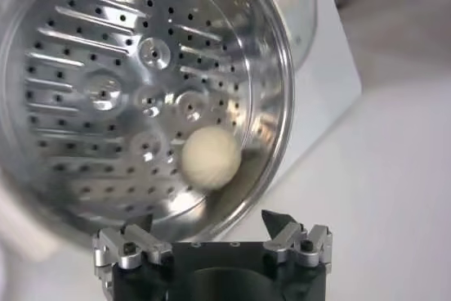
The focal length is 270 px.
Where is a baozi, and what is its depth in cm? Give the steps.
Position in the image: (211, 157)
Opposite edges: (189, 183), (230, 131)
Apparent size = √((230 − 189)² + (183 − 131)²) = 66 px
Real size ≈ 8.1 cm
Depth = focal length × real size ÷ apparent size = 270 × 8.1 ÷ 66 = 33.1 cm
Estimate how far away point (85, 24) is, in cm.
26.4
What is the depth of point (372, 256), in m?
0.383
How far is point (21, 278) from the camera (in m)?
0.401
